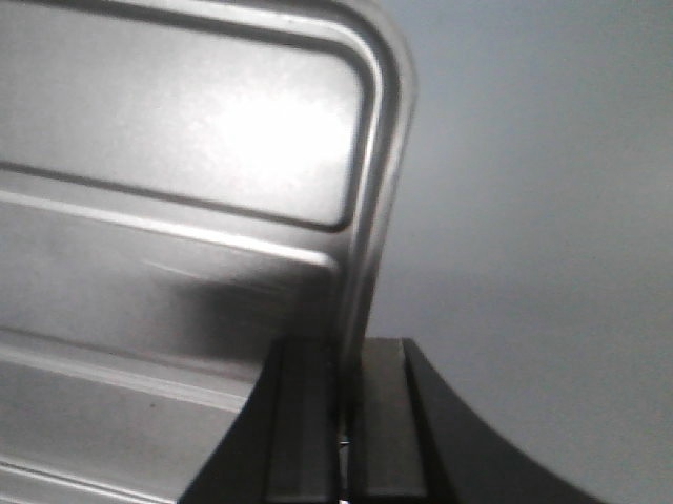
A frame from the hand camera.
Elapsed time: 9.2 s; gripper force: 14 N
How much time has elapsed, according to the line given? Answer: The elapsed time is 9.2 s.
Give me the range from the camera to the point at (146, 99). Give it in m. Leave out the unit. Answer: 0.113
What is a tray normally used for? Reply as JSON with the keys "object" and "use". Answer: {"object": "tray", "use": "holding or carrying items"}
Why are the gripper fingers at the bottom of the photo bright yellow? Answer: They aren't yellow; they're dark, nearly black.
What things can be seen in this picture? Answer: A grey metallic-looking tray with raised ridges, a plain grey surface beside it, and dark gripper fingers at the bottom edge are in view.
Compare the tray at pixel (180, 158) with the point at (291, 395): which one is closer to the camera? Answer: point at (291, 395)
